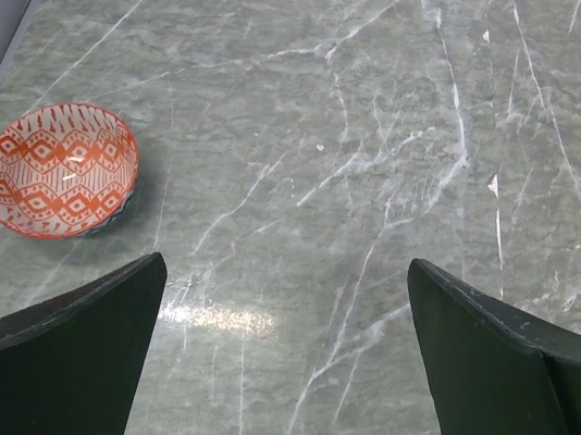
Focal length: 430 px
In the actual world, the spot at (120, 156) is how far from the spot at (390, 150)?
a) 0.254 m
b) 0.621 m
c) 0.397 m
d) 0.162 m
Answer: a
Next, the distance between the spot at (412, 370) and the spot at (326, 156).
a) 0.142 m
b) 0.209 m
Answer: b
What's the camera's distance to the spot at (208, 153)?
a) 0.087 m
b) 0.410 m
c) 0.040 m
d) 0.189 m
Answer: b
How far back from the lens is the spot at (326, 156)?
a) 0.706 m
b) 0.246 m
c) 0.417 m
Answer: c
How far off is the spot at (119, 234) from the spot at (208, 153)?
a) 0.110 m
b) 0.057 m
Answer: a
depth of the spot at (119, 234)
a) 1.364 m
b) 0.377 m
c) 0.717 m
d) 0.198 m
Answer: b
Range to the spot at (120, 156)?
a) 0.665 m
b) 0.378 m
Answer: b
